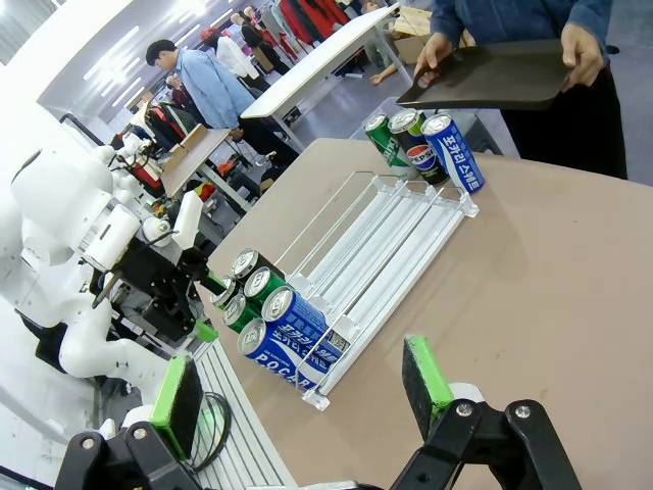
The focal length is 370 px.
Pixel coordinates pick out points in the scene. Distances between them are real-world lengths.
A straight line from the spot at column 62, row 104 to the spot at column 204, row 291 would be 413.3 cm long.
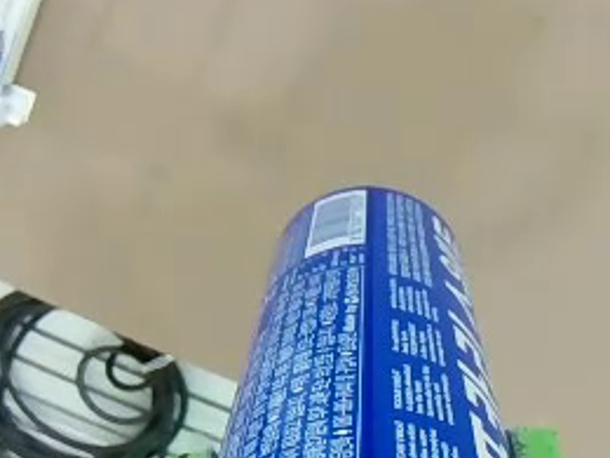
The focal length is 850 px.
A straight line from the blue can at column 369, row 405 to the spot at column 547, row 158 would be 36.3 cm long.
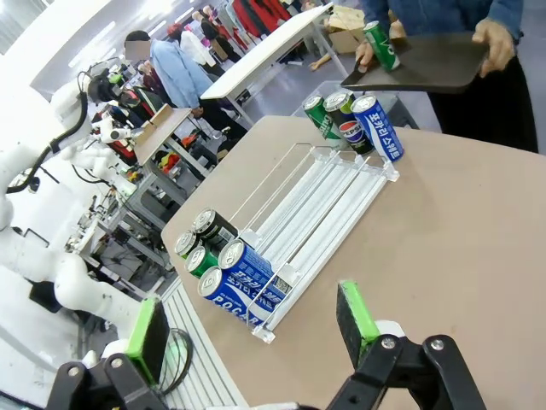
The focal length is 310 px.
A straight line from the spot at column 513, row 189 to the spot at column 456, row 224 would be 11.0 cm long.
